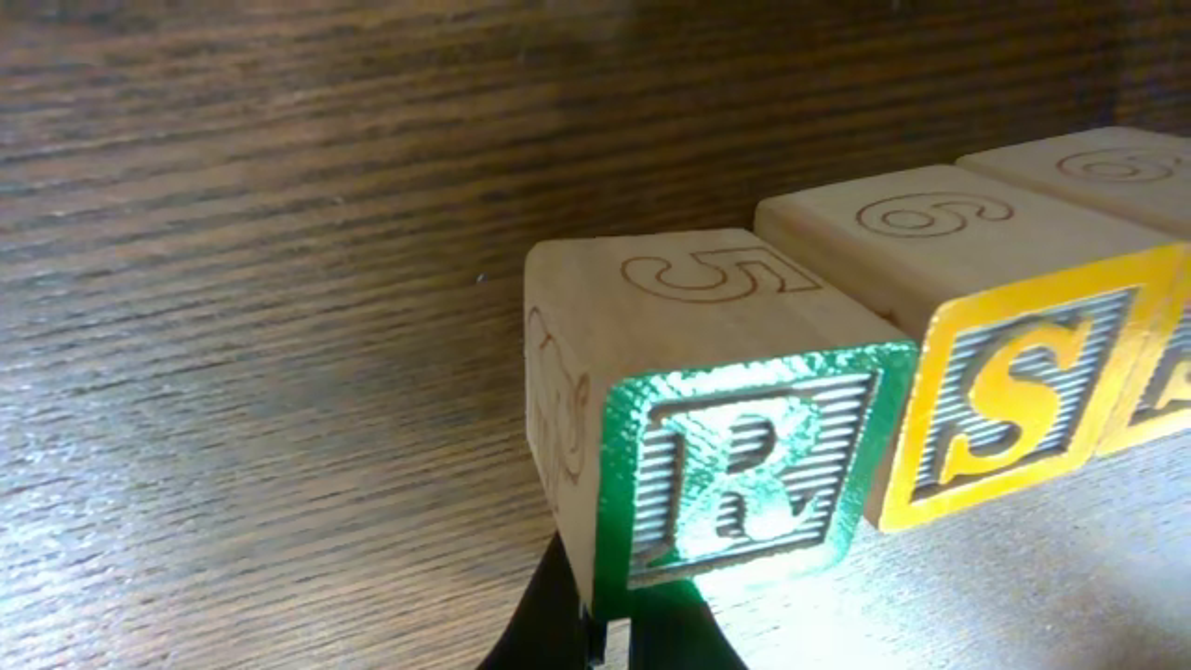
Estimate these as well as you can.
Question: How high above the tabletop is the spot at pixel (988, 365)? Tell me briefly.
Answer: Its height is 31 millimeters.

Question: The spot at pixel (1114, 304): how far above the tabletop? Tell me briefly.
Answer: Its height is 31 millimeters.

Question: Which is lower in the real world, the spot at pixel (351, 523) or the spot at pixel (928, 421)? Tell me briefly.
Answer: It's the spot at pixel (351, 523).

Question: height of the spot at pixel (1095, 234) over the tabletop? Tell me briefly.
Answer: It's 26 millimeters up.

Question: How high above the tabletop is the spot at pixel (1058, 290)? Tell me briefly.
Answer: It's 31 millimeters up.

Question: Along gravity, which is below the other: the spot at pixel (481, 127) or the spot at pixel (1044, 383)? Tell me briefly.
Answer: The spot at pixel (481, 127) is lower.

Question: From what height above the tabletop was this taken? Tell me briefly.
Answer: The camera is at 67 millimeters.

